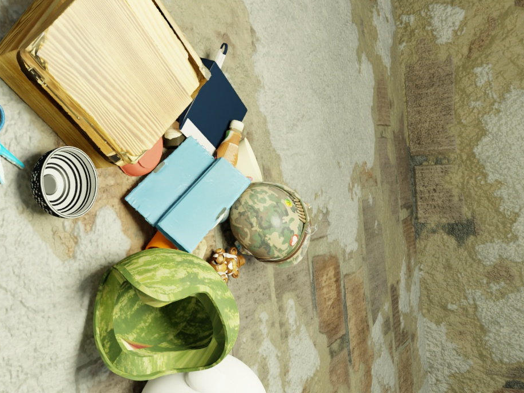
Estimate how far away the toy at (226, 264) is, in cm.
127.3
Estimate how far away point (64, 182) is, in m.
0.855
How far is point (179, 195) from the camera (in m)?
1.065
